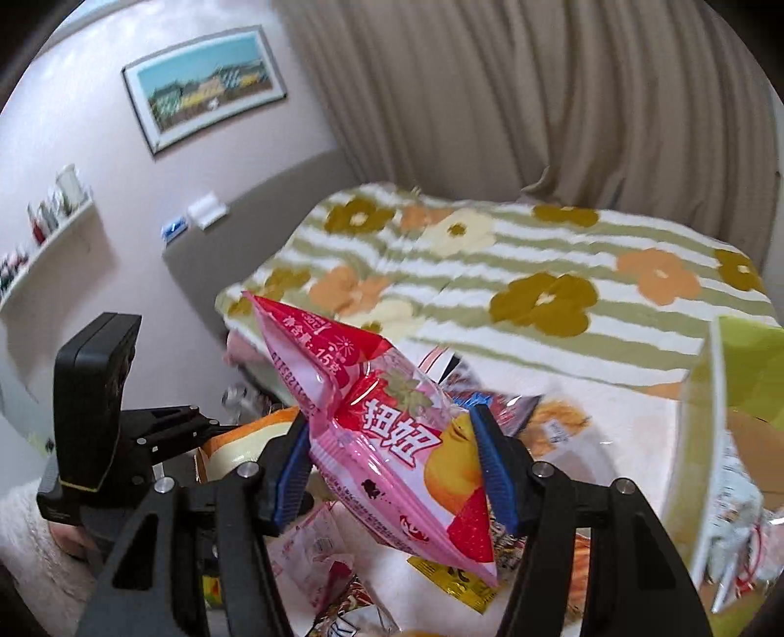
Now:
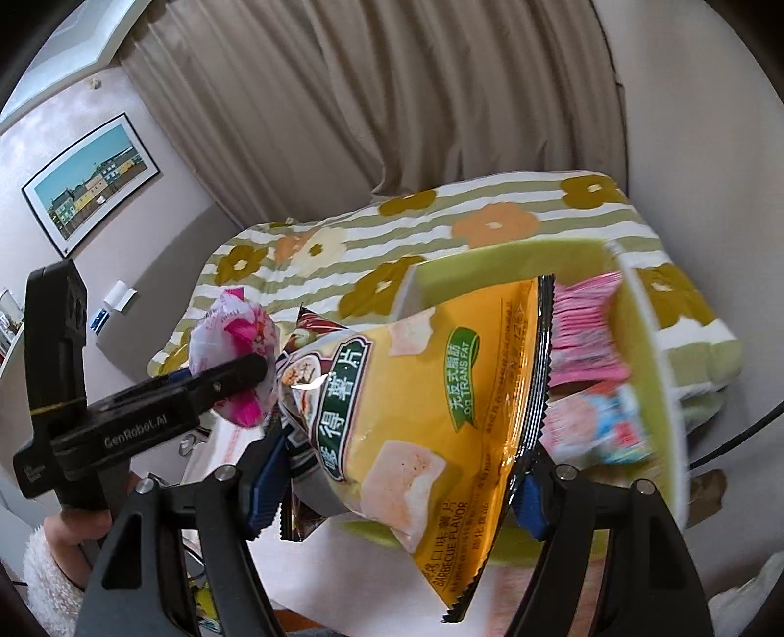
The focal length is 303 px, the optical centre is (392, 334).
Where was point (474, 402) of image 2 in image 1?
out of view
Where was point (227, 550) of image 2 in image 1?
on the gripper
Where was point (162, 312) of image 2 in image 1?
[252, 242]
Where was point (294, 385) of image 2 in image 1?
moved
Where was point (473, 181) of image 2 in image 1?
[636, 217]
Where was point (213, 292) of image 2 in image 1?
[320, 239]
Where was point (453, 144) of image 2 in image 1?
[616, 171]
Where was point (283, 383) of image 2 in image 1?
moved
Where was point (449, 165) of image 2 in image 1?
[606, 190]
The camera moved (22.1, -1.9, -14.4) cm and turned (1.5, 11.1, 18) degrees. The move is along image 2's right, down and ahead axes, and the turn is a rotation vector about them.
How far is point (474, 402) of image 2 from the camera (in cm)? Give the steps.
Match in image 1: out of view, so can't triangulate
Depth by eye ≈ 7.8 cm
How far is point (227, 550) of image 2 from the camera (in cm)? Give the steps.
Match in image 1: it moves with the camera, so can't triangulate
Depth by eye ≈ 4.4 cm
